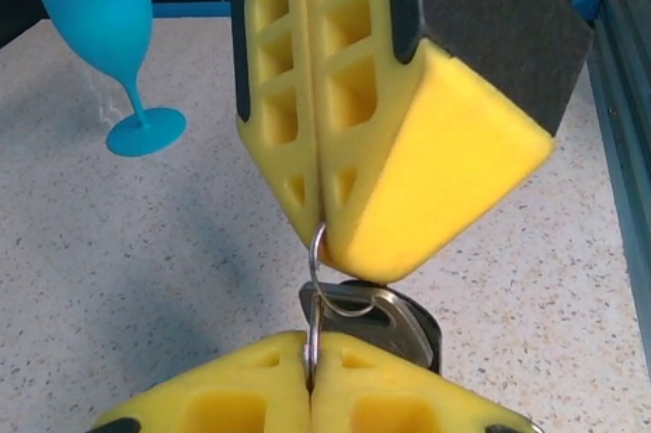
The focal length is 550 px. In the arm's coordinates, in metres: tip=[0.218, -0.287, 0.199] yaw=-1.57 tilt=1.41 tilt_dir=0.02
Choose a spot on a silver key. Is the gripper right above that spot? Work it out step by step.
Silver key: pixel (397, 324)
Where the gripper would land: below the image
Offset right in the image ~ 0.015 m
Offset up in the image ~ 0.005 m
Image right, in the arm's axes = (cos(yaw), sin(yaw)) = (cos(-1.57), sin(-1.57)) = (0.001, -1.000)
Image up, in the arm's axes = (-sin(yaw), cos(yaw)) = (1.000, 0.001)
Move = offset right * image right + offset up * image up = 0.015 * (0.001, -1.000) + 0.005 * (1.000, 0.001) = (0.005, -0.015) m
Target = tip + move = (0.218, -0.287) + (0.005, -0.015) = (0.223, -0.302) m
Length of the move = sqrt(0.005**2 + (-0.015)**2) = 0.016 m
Lined up (within 0.02 m)? 0.016 < 0.02, so yes
